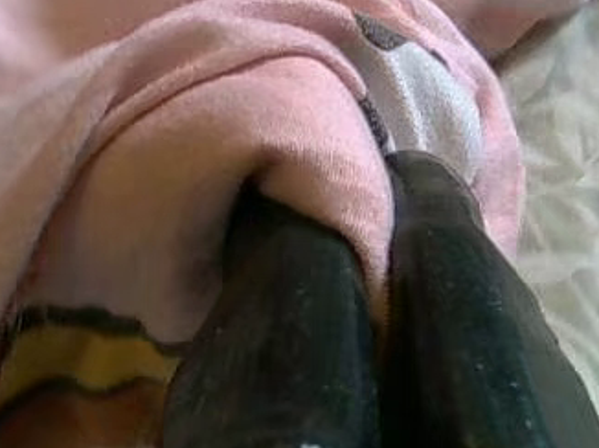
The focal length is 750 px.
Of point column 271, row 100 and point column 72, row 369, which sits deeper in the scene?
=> Point column 72, row 369
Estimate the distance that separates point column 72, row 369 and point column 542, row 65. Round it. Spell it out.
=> Eight inches
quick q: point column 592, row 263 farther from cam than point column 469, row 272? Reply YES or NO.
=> YES
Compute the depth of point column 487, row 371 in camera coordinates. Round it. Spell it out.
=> Two inches
